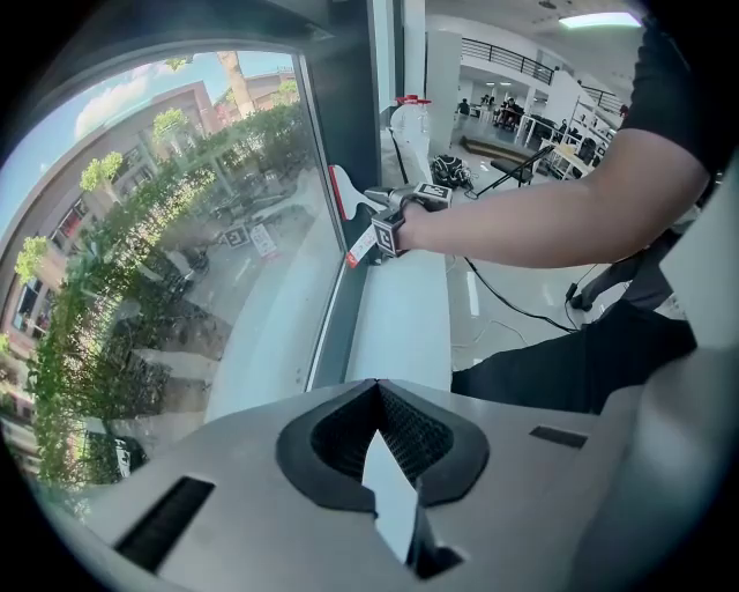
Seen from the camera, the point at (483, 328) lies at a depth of 35.3 inches.
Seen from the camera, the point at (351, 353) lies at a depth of 19.4 inches.
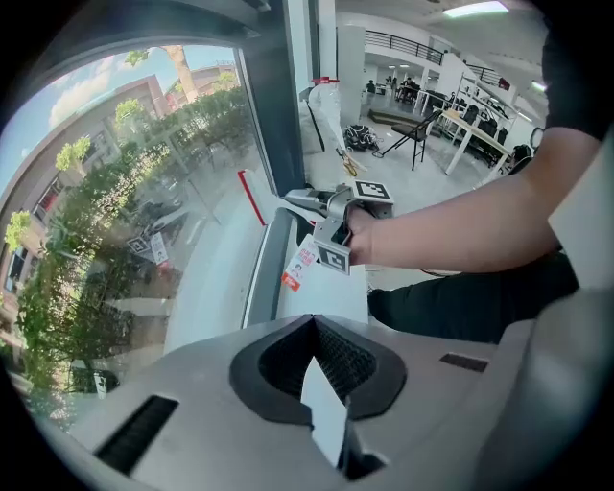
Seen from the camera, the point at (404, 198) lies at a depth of 49.1 inches.
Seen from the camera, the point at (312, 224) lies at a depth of 10.3 inches.
